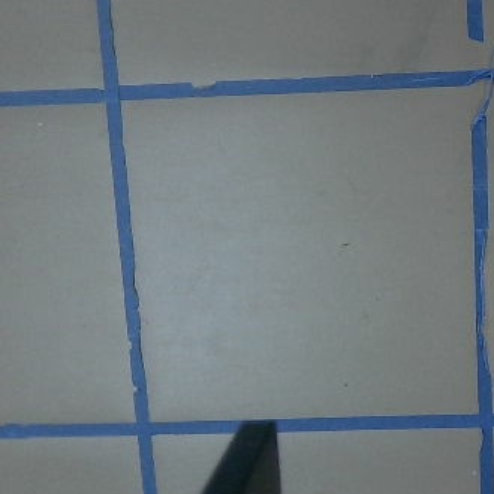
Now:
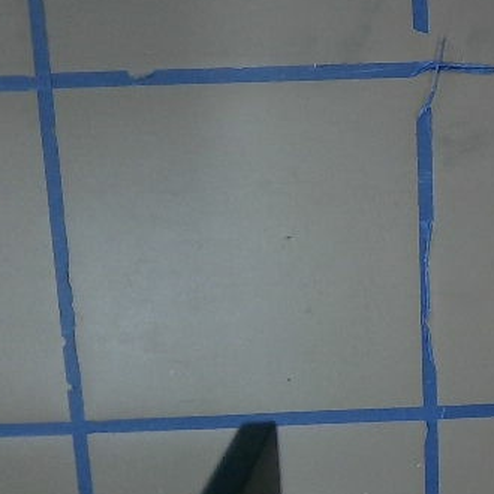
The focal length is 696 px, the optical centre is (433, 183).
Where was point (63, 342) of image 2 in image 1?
[129, 345]
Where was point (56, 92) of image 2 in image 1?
[123, 103]
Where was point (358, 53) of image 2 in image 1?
[414, 62]
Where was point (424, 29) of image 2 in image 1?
[480, 38]
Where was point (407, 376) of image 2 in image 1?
[463, 383]
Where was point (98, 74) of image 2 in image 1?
[163, 86]
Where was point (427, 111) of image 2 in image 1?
[482, 119]
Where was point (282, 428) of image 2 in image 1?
[339, 433]
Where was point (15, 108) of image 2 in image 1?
[86, 119]
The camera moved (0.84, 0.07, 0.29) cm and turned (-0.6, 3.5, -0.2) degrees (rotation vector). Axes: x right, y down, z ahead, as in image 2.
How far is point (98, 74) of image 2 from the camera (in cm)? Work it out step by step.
Match in image 1: (163, 86)
Lens distortion: small
Corrected for the turn = (163, 86) rotated by (0.6, -3.5, 0.2) degrees = (113, 75)
Parallax in x = 113 - 98 = 15 px
Pixels from centre = 113 - 433 = -320 px
Depth = (focal length · move right - pixels from centre · move ahead) / parallax = (696 · 0.84 - (-320) · 0.29) / 15 = (584.64 - (-92.8)) / 15 = 677.44 / 15 = 45.2 cm
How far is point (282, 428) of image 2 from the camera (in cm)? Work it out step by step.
Match in image 1: (339, 433)
Lens distortion: small
Corrected for the turn = (339, 433) rotated by (0.6, -3.5, 0.2) degrees = (295, 427)
Parallax in x = 295 - 282 = 13 px
Pixels from centre = 295 - 433 = -138 px
Depth = (focal length · move right - pixels from centre · move ahead) / parallax = (696 · 0.84 - (-138) · 0.29) / 13 = (584.64 - (-40.02)) / 13 = 624.66 / 13 = 48.1 cm
